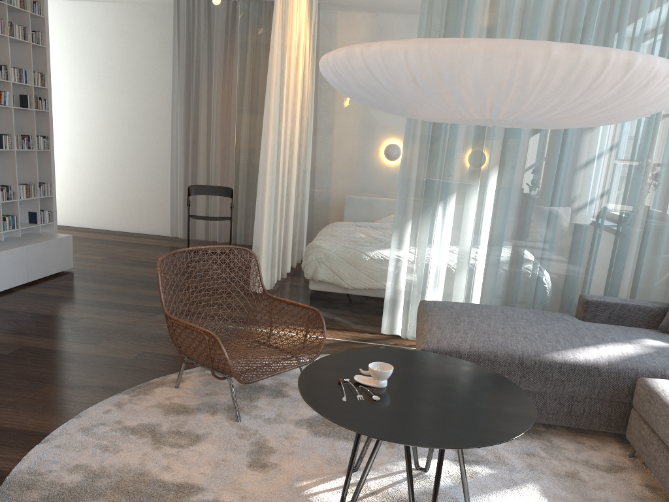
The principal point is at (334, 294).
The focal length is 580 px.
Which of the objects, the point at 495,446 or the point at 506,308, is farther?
the point at 506,308

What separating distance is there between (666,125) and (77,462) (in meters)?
3.59

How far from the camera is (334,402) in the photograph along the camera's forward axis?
75.9 inches

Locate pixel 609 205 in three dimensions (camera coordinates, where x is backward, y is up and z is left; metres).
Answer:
(-3.56, 0.55, -1.69)

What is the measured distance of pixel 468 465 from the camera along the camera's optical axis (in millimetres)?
2499

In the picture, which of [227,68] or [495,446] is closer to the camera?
[495,446]

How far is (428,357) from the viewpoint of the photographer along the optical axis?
7.97 ft

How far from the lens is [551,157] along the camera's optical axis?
11.6ft

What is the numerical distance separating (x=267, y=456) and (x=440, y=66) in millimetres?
1654

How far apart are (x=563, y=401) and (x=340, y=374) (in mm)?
1198

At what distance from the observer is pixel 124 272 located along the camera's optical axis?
544cm

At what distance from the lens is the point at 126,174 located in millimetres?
7394

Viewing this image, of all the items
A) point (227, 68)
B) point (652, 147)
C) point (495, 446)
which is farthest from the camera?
point (227, 68)

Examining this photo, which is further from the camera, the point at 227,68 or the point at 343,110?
the point at 227,68

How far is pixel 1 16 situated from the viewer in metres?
4.38

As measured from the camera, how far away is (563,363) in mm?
2689

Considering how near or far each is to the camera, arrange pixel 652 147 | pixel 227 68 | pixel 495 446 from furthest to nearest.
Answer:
pixel 227 68, pixel 652 147, pixel 495 446

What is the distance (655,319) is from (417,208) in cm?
154

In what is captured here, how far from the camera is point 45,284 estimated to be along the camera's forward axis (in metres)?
4.81

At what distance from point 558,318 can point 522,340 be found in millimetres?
576

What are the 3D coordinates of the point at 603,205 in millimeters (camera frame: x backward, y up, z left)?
(-3562, 548, -1662)

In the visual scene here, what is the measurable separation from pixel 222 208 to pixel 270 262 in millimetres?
3206

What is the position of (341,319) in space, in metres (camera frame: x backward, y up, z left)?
(-3.98, -0.18, -0.05)
